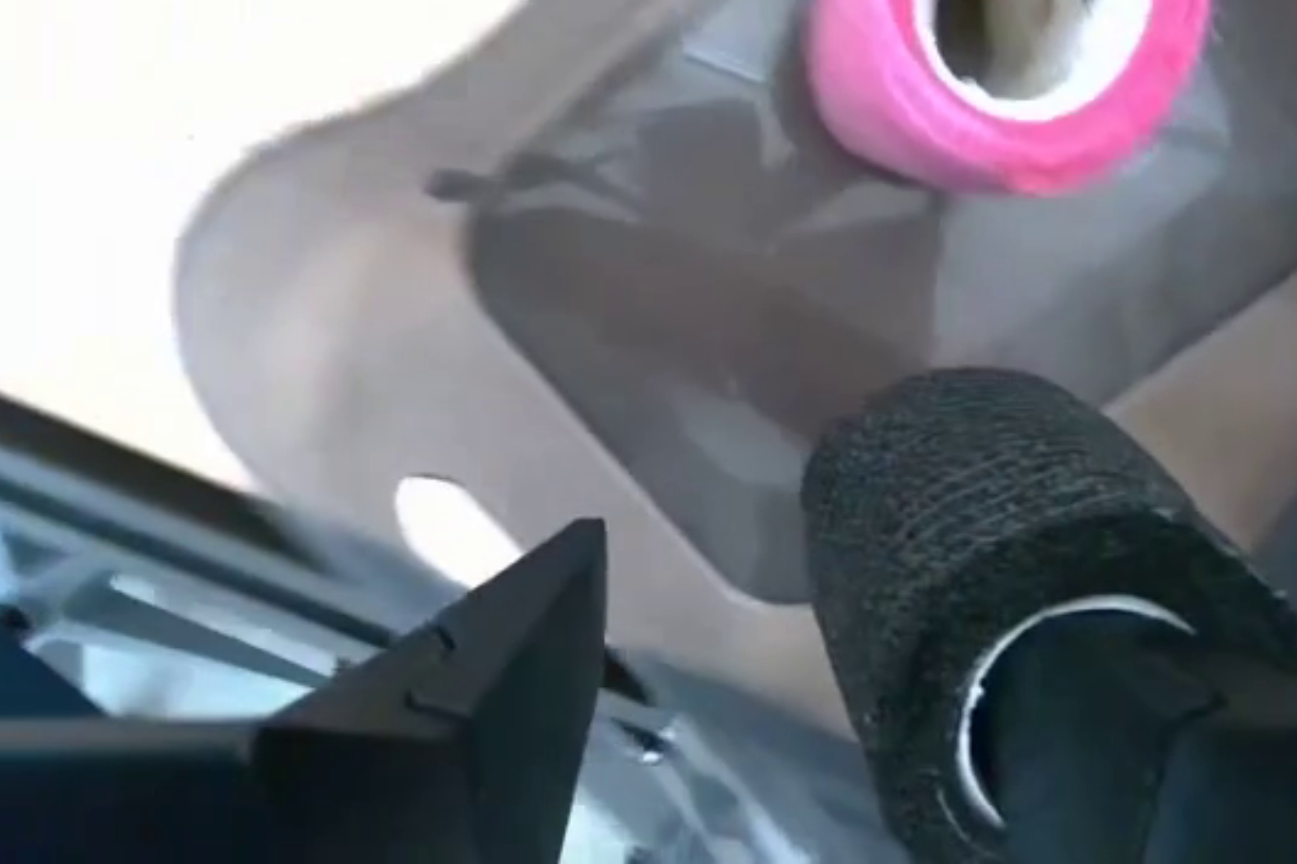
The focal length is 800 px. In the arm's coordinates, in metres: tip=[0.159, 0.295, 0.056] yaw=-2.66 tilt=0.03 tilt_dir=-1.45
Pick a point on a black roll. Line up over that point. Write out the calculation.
Black roll: pixel (1024, 571)
Where the gripper would land: (741, 390)
Offset right in the picture: about 0.025 m
Offset up in the picture: about 0.009 m, ignoring height (the point only appears below the landing spot because of the viewpoint)
Picture right, in the arm's axes = (cos(yaw), sin(yaw)) = (cos(-2.66), sin(-2.66)) = (-0.886, -0.463)
Picture up, in the arm's axes = (-sin(yaw), cos(yaw)) = (0.463, -0.886)
Move = offset right * picture right + offset up * picture up = 0.025 * (-0.886, -0.463) + 0.009 * (0.463, -0.886) = (-0.018, -0.020) m
Target = tip + move = (0.159, 0.295) + (-0.018, -0.020) = (0.141, 0.275) m
Length of the move = sqrt((-0.018)^2 + (-0.020)^2) = 0.027 m
Lined up before the move (within 0.02 m)? 0.027 >= 0.02, so no
